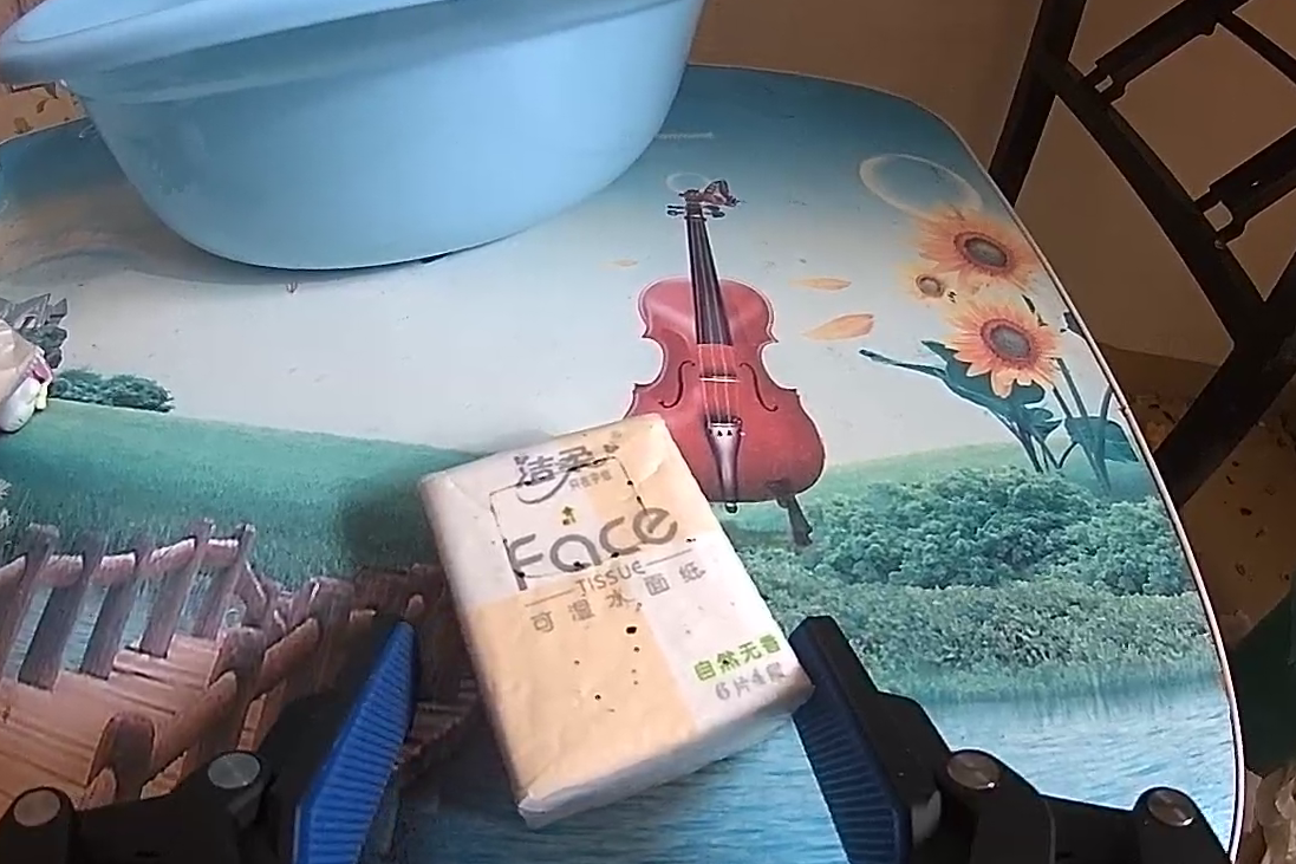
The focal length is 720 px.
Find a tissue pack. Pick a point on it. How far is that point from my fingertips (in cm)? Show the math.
Where the fingertips would meet: pixel (607, 636), depth ~ 12.9 cm
Tissue pack: pixel (629, 651), depth ~ 10.3 cm
Forward = object depth - fingertip depth = 10.3 - 12.9 = -2.6 cm
Right of the fingertips ~ 0.3 cm
Down from the fingertips ~ -0.5 cm
Distance = sqrt(forward**2 + right**2 + down**2) = sqrt((-2.6)**2 + 0.3**2 + (-0.5)**2) = 2.7 cm
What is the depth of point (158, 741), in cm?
11.0
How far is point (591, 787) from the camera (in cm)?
9.2
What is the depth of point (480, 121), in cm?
15.3
